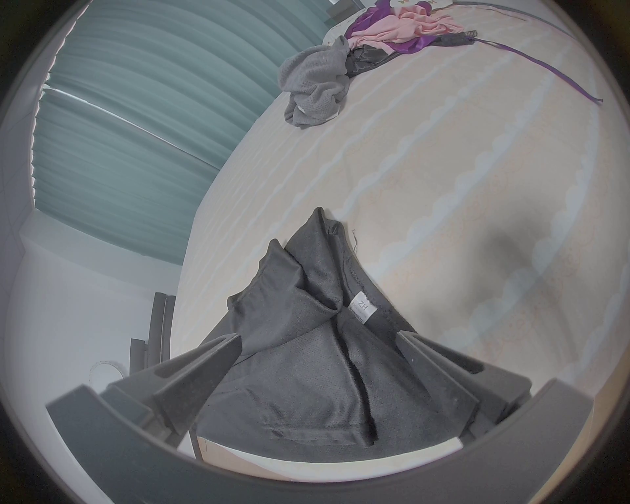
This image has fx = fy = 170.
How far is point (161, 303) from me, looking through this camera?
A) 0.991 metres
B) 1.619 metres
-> B)
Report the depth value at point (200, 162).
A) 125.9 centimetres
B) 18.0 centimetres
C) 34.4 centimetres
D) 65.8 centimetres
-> A)
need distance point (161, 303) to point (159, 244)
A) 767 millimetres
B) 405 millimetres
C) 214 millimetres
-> A)
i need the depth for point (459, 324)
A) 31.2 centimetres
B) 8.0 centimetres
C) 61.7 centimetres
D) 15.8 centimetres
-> B)
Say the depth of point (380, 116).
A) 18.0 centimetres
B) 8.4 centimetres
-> A)
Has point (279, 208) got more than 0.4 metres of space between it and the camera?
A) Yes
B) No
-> B)
